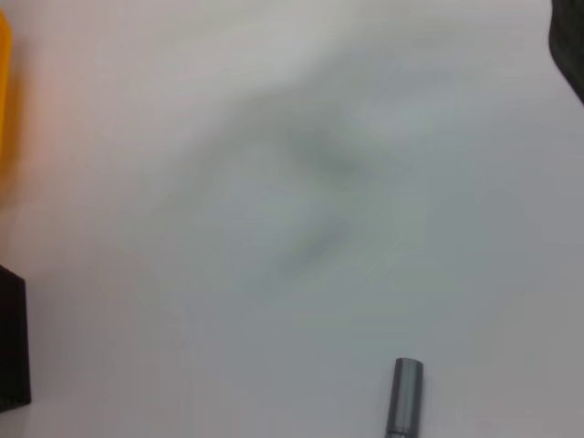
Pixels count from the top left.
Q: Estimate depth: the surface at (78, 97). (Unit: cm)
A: approximately 37.8 cm
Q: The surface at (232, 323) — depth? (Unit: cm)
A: approximately 28.9 cm
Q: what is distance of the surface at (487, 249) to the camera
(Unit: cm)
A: approximately 28.4 cm
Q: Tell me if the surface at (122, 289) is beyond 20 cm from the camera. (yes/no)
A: yes
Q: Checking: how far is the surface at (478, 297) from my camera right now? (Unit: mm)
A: approximately 274 mm
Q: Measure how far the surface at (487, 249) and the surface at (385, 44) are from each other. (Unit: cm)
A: approximately 15.1 cm
